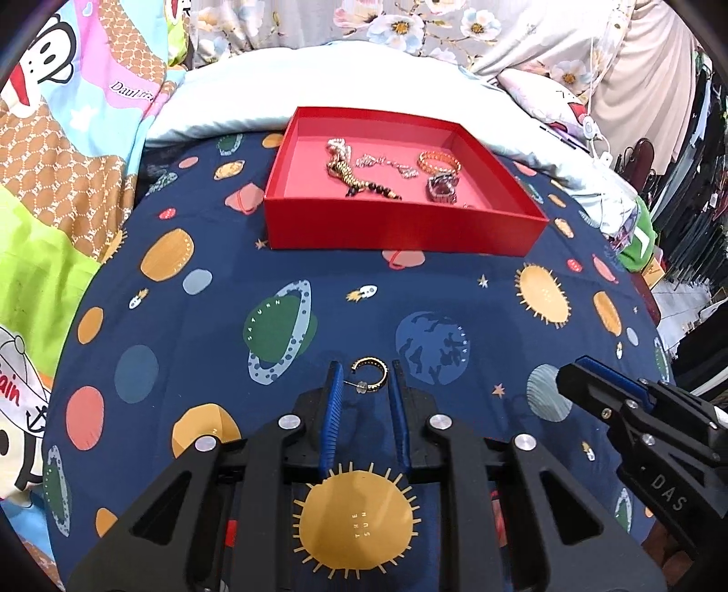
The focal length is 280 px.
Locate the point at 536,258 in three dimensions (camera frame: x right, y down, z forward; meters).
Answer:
(0.179, -0.038, 0.249)

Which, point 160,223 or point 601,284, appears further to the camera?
point 601,284

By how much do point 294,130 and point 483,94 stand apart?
0.835m

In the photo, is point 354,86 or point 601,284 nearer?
point 601,284

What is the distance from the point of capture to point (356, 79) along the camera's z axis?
499 mm

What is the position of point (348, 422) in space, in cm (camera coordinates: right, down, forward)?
(-0.9, 7.0, 14.4)

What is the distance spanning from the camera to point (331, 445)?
76 mm

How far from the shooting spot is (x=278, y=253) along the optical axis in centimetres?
20.8

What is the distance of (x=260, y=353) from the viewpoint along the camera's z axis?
0.160 m

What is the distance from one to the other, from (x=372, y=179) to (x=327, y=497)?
0.949ft

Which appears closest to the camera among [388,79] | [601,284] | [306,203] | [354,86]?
[306,203]

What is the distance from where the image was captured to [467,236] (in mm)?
217

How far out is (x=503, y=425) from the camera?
150mm

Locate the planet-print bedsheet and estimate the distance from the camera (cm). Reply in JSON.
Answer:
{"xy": [228, 255], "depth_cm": 20.2}

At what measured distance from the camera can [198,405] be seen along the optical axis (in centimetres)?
13.4

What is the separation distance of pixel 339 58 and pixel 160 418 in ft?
3.410

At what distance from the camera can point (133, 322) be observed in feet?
0.506

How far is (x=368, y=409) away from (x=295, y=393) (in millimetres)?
42
